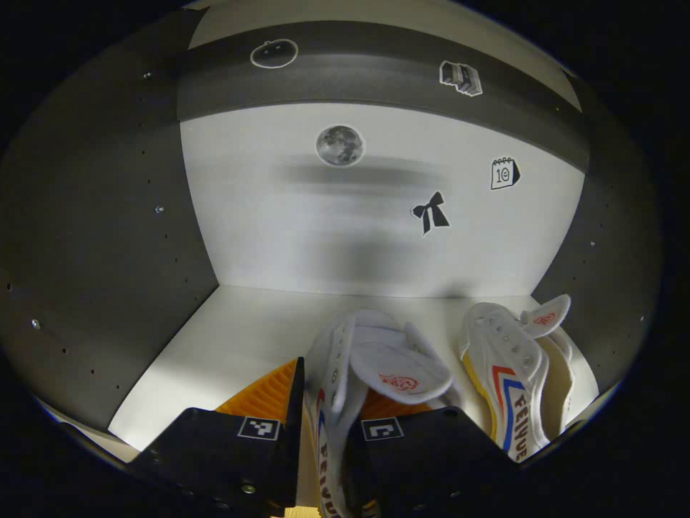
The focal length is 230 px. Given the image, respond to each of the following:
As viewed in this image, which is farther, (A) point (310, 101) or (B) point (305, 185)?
(B) point (305, 185)

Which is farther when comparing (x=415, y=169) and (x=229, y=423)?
(x=415, y=169)

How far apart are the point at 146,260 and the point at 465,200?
0.970 feet

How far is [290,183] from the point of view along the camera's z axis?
0.193 meters

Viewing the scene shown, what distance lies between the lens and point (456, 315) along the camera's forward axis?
249mm

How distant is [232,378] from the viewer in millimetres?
148

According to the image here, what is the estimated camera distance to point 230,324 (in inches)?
8.24

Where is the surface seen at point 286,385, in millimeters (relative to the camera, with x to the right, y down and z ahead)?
(-30, 75, 100)

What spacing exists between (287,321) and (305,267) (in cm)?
7.2

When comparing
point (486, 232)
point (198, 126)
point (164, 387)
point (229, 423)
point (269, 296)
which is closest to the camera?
point (229, 423)

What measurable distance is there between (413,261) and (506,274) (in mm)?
144

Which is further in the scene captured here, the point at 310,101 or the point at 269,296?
the point at 269,296

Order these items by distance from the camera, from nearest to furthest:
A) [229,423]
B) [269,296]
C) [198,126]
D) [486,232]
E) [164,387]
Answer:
[229,423] → [164,387] → [198,126] → [486,232] → [269,296]

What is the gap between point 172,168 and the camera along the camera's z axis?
0.497 ft

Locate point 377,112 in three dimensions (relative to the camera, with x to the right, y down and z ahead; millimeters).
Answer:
(29, -134, 149)

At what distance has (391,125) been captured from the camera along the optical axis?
157 millimetres

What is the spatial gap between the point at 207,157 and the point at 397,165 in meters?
0.176

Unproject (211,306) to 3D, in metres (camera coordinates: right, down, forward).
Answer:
(-0.156, 0.063, 0.233)

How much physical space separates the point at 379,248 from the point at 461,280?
0.400ft

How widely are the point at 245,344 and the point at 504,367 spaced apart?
22.0 cm

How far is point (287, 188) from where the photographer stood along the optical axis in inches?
7.75

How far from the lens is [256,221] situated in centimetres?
21.9

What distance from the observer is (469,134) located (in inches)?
6.06
